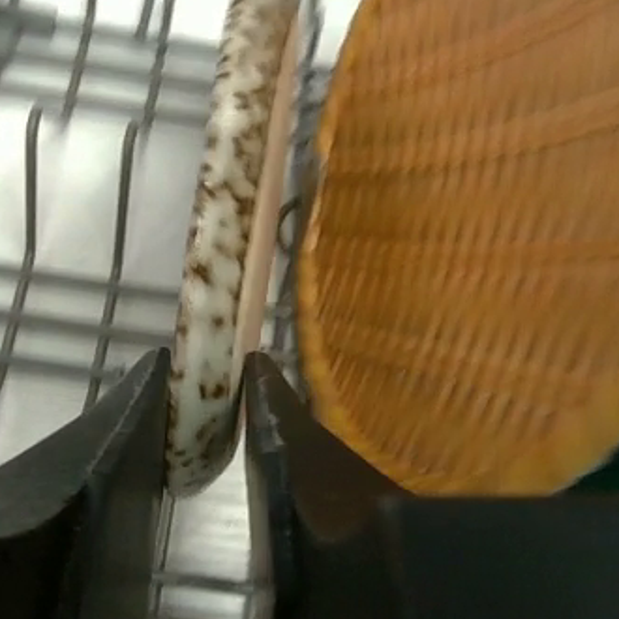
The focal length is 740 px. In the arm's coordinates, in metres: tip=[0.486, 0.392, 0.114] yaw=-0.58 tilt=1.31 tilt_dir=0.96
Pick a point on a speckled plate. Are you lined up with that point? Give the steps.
Speckled plate: pixel (224, 205)
Where the gripper would land if it went straight down: (207, 371)
Error right in the image: about 0.000 m
Error up in the image: about 0.023 m
Image right, in the arm's axes = (cos(yaw), sin(yaw)) = (cos(-0.58), sin(-0.58)) = (0.836, -0.548)
Image up, in the arm's axes = (-sin(yaw), cos(yaw)) = (0.548, 0.836)
Move = error right * image right + error up * image up = 0.000 * (0.836, -0.548) + 0.023 * (0.548, 0.836) = (0.013, 0.019) m
Goal = tip + move = (0.486, 0.392) + (0.013, 0.019) = (0.499, 0.411) m
Distance to move = sqrt(0.013^2 + 0.019^2) = 0.023 m
Lined up (within 0.02 m)? 0.023 >= 0.02, so no
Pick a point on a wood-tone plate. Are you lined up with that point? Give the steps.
Wood-tone plate: pixel (539, 167)
Where the gripper would land if it went straight down: (207, 371)
Error right in the image: about 0.069 m
Error up in the image: about 0.042 m
Image right, in the arm's axes = (cos(yaw), sin(yaw)) = (cos(-0.58), sin(-0.58)) = (0.836, -0.548)
Image up, in the arm's axes = (-sin(yaw), cos(yaw)) = (0.548, 0.836)
Move = error right * image right + error up * image up = 0.069 * (0.836, -0.548) + 0.042 * (0.548, 0.836) = (0.081, -0.003) m
Goal = tip + move = (0.486, 0.392) + (0.081, -0.003) = (0.567, 0.389) m
Distance to move = sqrt(0.081^2 + (-0.003)^2) = 0.081 m
Lined up (within 0.02 m)? 0.081 >= 0.02, so no
